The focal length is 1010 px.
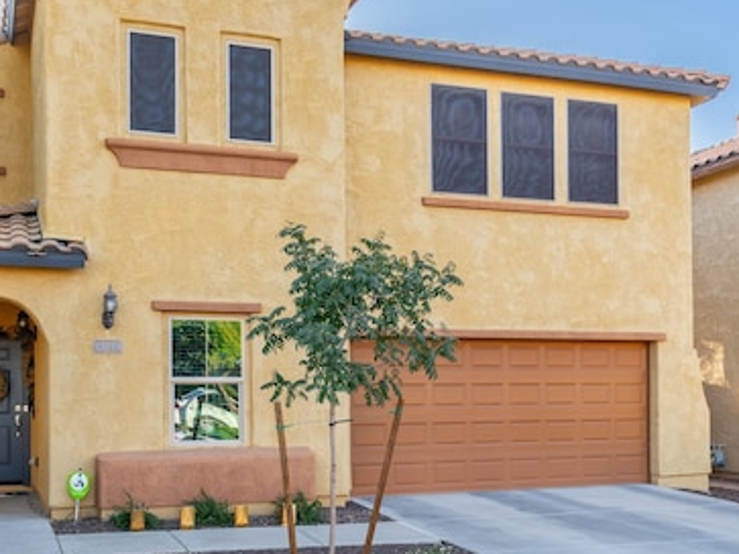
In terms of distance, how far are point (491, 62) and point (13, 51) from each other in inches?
267

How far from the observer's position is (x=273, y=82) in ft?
42.3

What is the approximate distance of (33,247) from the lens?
36.8 ft

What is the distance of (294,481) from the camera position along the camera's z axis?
40.8 ft

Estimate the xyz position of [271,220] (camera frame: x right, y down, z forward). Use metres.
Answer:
(-1.24, -0.71, 12.73)

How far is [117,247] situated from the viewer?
12061 millimetres

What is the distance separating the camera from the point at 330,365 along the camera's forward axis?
8201 millimetres

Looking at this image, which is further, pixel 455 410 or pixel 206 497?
pixel 455 410

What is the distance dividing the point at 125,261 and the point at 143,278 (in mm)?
293

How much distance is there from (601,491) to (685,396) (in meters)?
2.13

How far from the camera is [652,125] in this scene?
50.8 feet

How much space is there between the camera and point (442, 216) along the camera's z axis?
14.2m

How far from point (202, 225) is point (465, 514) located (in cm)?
485

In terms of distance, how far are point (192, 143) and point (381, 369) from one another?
391 cm

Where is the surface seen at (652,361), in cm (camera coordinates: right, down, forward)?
(427, 127, 1545)

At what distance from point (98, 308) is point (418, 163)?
4.88 metres

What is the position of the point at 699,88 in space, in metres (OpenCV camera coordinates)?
(4.99, -2.85, 15.42)

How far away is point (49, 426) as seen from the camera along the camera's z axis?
38.3ft

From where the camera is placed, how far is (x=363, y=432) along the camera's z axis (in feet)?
45.4

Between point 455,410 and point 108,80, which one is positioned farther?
point 455,410
